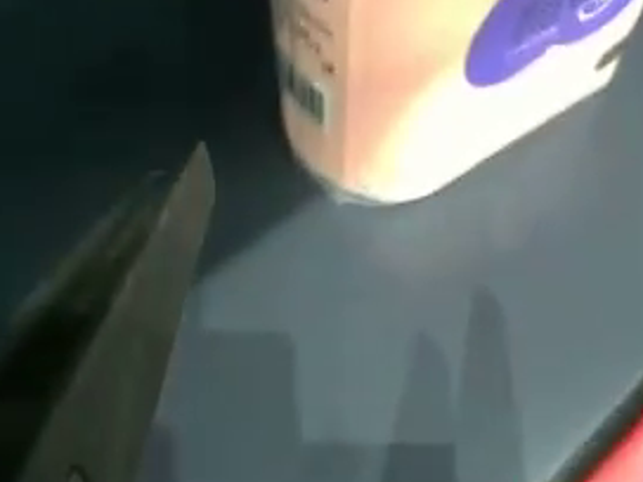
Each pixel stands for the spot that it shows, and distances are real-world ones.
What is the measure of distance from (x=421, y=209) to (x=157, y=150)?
108 millimetres

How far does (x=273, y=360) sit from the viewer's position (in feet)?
0.900

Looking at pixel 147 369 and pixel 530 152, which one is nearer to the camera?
pixel 147 369

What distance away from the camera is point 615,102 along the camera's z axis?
1.059ft

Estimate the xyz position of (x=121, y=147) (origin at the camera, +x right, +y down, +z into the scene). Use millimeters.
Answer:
(-77, -37, 323)

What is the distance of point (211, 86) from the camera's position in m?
0.337

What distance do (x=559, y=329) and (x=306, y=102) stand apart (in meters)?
0.120

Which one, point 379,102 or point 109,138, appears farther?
point 109,138

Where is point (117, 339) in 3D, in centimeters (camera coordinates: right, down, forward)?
(-2.4, 1.1, 9.8)

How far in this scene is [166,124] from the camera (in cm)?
32.8

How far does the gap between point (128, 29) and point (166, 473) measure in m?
0.195

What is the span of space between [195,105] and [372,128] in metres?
0.101

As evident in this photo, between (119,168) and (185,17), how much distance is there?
0.084 m

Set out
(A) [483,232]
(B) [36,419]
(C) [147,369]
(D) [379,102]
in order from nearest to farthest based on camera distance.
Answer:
(B) [36,419], (C) [147,369], (D) [379,102], (A) [483,232]

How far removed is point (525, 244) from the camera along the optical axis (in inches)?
11.43

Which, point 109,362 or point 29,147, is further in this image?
point 29,147

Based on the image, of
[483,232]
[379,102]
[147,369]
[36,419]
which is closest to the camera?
[36,419]

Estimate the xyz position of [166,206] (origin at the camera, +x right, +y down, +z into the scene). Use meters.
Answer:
(-0.022, -0.005, 0.117)

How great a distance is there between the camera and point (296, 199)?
30.7cm

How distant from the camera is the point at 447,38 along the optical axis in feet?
0.732

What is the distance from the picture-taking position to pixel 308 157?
0.299 meters

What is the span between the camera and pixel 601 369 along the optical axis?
0.860ft

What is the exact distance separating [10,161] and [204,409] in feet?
0.427
